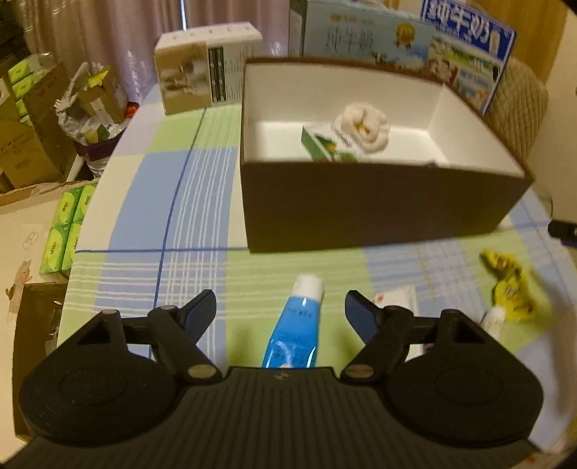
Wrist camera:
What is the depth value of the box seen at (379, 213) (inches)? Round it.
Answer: Its depth is about 10 inches.
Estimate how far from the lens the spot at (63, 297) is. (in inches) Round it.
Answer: About 17 inches from the camera.
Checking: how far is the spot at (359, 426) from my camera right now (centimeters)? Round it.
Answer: It's about 4 centimeters away.
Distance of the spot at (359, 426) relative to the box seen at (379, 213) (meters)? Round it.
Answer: Around 0.22 meters.
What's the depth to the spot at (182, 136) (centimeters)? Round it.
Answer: Roughly 39 centimeters from the viewpoint.
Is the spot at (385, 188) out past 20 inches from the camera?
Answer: Nope
